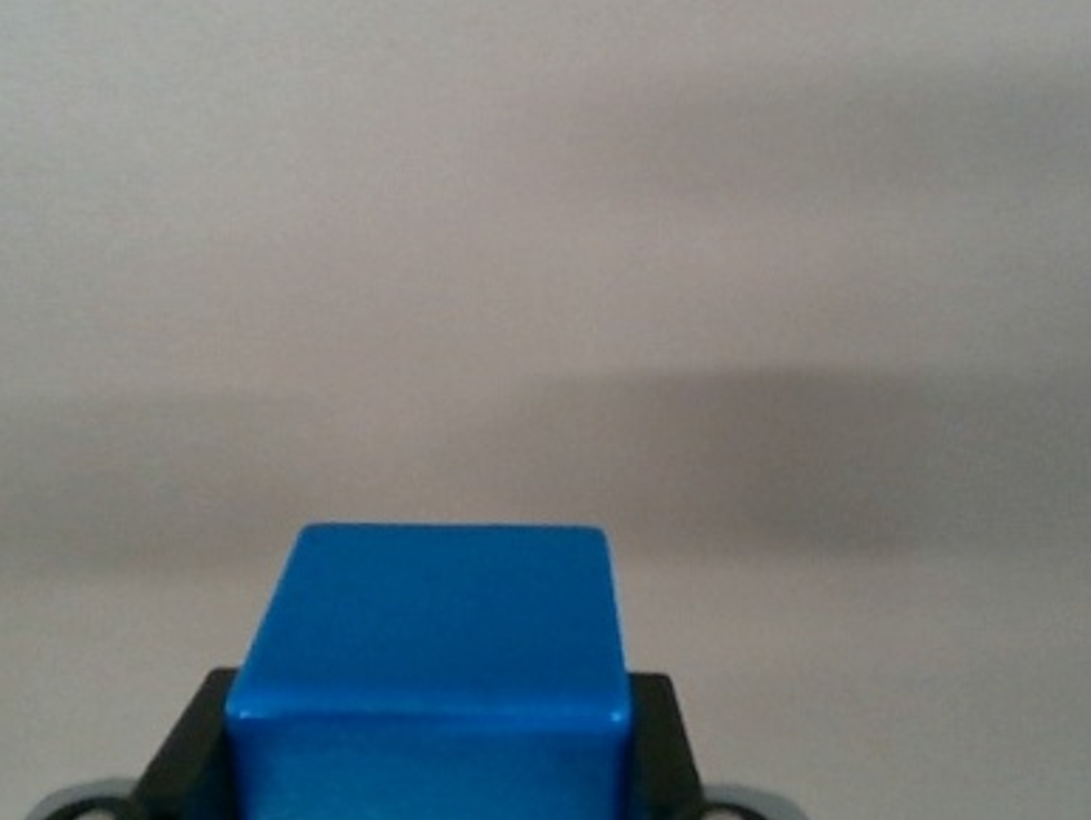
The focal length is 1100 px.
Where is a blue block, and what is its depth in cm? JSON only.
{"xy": [428, 750], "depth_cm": 13.4}
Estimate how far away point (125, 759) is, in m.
0.372
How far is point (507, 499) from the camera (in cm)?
33.3
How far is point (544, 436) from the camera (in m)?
0.326
